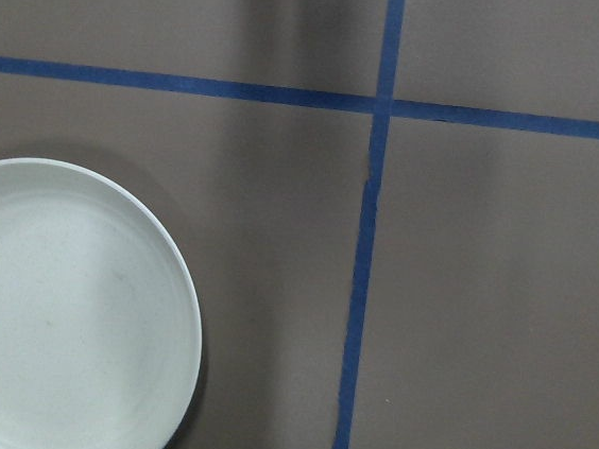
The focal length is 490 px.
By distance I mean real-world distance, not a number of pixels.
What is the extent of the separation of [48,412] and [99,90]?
205 mm

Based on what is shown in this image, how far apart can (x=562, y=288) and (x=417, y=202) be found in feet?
0.33

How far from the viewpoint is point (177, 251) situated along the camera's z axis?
286 mm

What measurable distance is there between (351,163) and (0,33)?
0.23 meters

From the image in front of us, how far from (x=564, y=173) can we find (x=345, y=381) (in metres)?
0.18

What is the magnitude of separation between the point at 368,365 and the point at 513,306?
0.312ft

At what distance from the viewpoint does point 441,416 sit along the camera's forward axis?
0.996 feet

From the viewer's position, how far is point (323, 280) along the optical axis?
0.30 metres

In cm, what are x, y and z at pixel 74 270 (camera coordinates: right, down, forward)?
(-14.0, 2.8, 30.3)

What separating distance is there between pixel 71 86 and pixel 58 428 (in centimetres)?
21.5

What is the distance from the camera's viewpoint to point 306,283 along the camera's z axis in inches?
11.89

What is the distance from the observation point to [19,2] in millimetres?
297

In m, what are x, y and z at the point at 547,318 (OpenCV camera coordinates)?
(0.150, 0.057, 0.299)

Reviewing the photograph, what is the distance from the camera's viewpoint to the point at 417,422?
0.998 feet

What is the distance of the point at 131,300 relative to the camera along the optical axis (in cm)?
30.2

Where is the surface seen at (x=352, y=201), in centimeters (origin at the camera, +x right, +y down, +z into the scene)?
(3.2, -1.4, 29.8)

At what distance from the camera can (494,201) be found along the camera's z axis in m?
0.30

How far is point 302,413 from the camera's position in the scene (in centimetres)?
30.6
